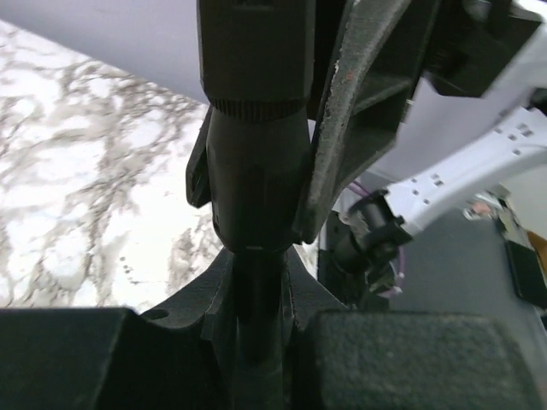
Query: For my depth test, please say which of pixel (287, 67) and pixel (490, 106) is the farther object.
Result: Pixel (490, 106).
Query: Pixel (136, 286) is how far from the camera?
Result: ~40.9 cm.
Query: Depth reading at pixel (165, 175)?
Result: ~52.7 cm.
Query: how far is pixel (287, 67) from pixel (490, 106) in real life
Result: ~73.8 cm.
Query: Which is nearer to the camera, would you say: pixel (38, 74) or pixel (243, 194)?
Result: Pixel (243, 194).
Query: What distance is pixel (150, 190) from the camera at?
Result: ~50.0 cm.
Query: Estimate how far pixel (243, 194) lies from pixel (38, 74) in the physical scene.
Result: ~63.9 cm.
